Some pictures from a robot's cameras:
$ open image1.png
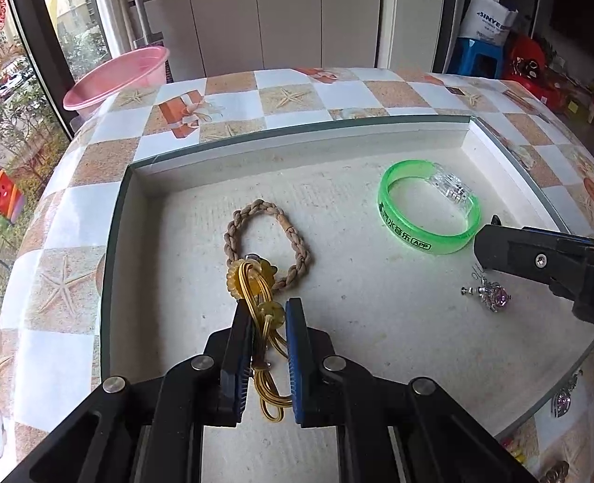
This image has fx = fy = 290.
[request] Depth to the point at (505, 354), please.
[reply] It's about 129 mm away.
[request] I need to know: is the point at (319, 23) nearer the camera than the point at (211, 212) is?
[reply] No
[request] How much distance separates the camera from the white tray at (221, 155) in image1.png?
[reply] It's 186 mm away.
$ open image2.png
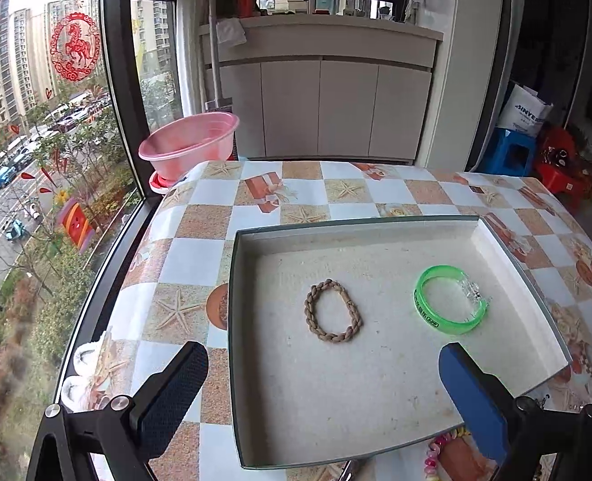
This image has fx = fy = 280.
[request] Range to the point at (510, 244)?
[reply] Somewhere near 301 mm.
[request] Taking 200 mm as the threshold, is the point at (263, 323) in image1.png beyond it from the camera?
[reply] No
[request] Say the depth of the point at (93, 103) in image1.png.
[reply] 577 mm from the camera.
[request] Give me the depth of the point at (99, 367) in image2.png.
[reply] Maybe 194 mm.
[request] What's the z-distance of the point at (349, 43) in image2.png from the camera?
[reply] Close to 1076 mm.
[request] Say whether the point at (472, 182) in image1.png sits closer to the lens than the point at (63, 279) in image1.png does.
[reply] No
